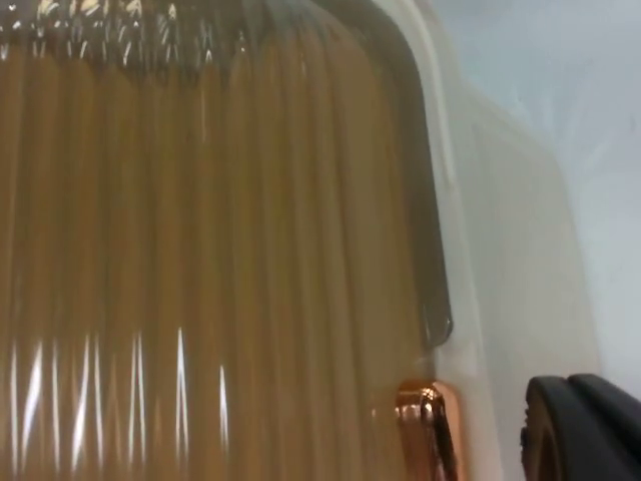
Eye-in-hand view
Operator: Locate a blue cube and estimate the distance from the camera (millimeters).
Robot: blue cube not visible
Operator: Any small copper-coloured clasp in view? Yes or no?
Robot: yes
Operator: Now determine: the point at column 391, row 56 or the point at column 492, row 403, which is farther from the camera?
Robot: point at column 391, row 56
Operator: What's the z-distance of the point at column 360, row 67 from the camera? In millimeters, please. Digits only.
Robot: 194
